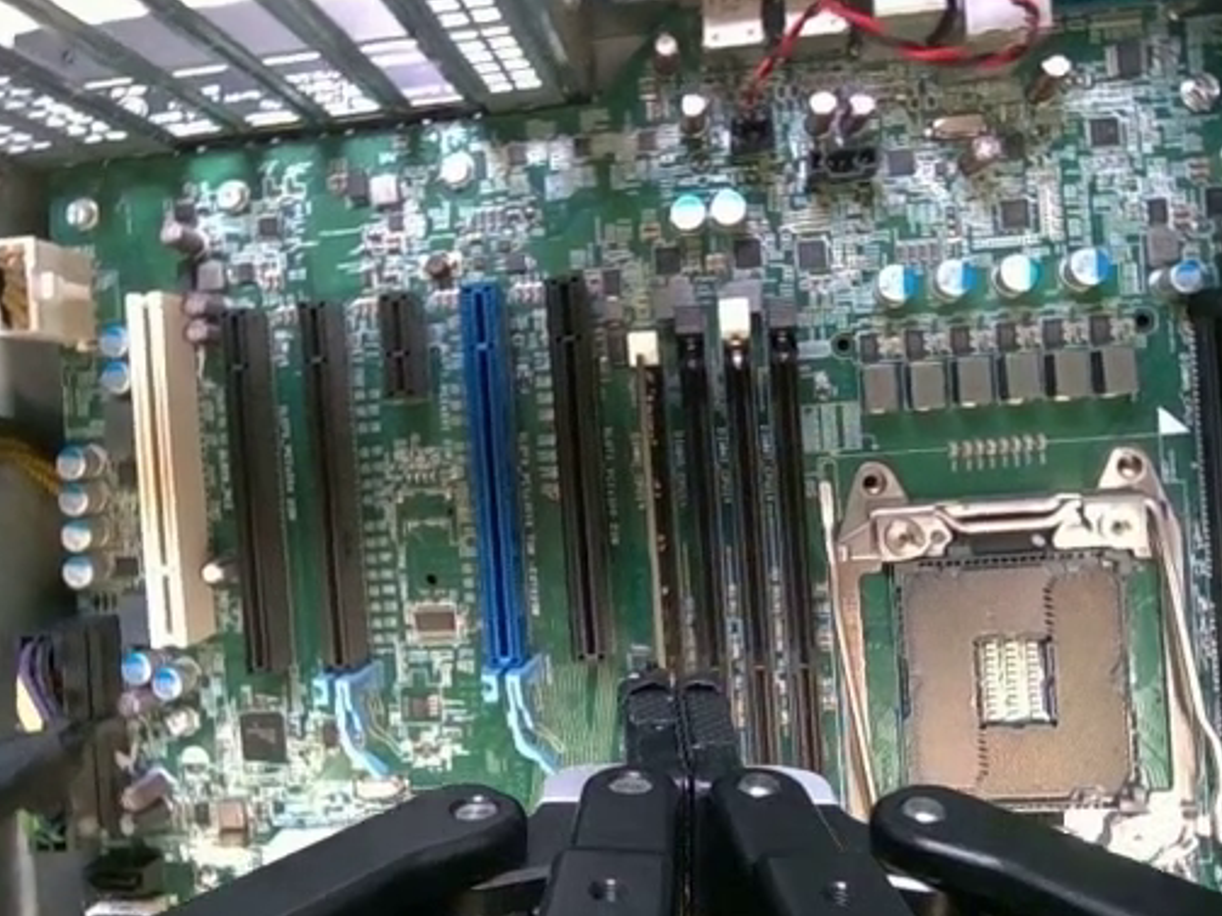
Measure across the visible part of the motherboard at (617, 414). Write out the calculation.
True size ≈ 27.8 cm
Opposite edges: (65, 418), (1217, 410)
Apparent size = sqrt((1217 - 65)^2 + (418 - 410)^2) = 1152 px
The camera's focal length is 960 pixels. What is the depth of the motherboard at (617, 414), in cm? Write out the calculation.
Distance from the camera = focal length * true size / apparent size = 960 * 27.8 / 1152 = 23.2 cm
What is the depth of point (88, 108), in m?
0.212
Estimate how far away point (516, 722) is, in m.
0.219
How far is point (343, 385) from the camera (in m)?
0.235
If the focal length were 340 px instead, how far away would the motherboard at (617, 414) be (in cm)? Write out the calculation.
Distance from the camera = focal length * true size / apparent size = 340 * 27.8 / 1152 = 8.2 cm
